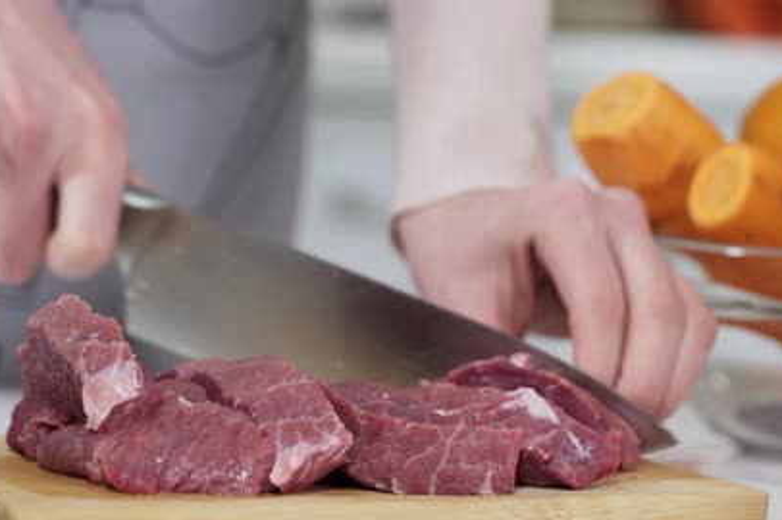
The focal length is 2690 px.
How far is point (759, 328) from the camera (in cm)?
103.0
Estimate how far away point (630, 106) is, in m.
1.03
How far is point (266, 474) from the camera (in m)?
0.86
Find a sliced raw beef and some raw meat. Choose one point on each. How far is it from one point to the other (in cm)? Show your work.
Sliced raw beef: at (166, 447), depth ≈ 85.1 cm
Raw meat: at (295, 422), depth ≈ 86.3 cm
Gap in the image plane ≈ 4.1 cm
Depth gap = 86.3 - 85.1 = 1.2 cm
Distance = √(gap in the image plane² + depth gap²) = √(4.1² + 1.2²) = 4.3 cm
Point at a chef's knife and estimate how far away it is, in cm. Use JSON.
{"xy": [274, 297], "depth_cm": 101.6}
